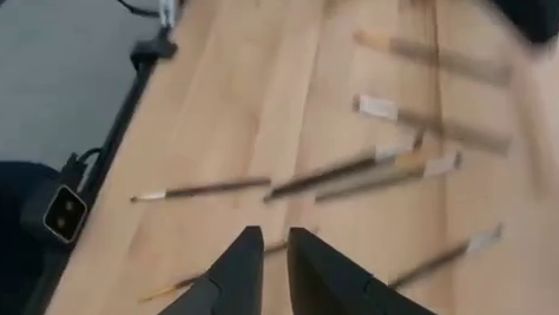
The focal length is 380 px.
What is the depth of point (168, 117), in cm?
43.6
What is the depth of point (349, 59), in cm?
44.2
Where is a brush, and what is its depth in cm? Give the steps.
Location: (486, 71)
Opposite edges: (354, 36), (509, 77)
Size in pixels = sqrt((509 - 354)**2 + (77 - 36)**2) = 160 px
True size ~ 17.2 cm
Depth = focal length * true size / size in pixels = 380 * 17.2 / 160 = 40.9 cm
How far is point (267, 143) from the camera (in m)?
0.397
